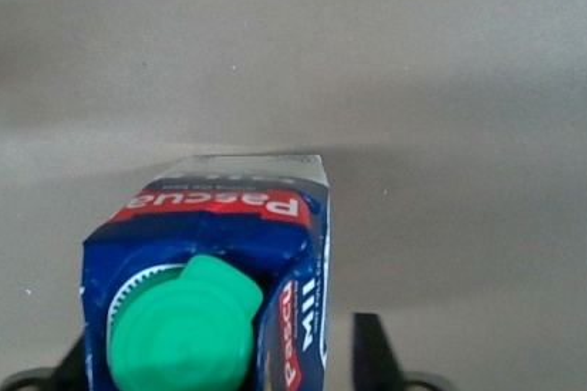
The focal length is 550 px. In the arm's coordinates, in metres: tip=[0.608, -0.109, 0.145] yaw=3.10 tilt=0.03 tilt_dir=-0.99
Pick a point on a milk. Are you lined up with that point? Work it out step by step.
Milk: at (218, 229)
Spot straight below the gripper: (237, 358)
Error right in the image: about -0.001 m
Error up in the image: about 0.046 m
Image right, in the arm's axes = (cos(yaw), sin(yaw)) = (cos(3.10), sin(3.10)) = (-0.999, 0.042)
Image up, in the arm's axes = (-sin(yaw), cos(yaw)) = (-0.042, -0.999)
Move = error right * image right + error up * image up = -0.001 * (-0.999, 0.042) + 0.046 * (-0.042, -0.999) = (-0.001, -0.046) m
Target = tip + move = (0.608, -0.109) + (-0.001, -0.046) = (0.607, -0.155) m
Length of the move = sqrt((-0.001)^2 + (-0.046)^2) = 0.046 m
Lined up (within 0.02 m)? 0.046 >= 0.02, so no
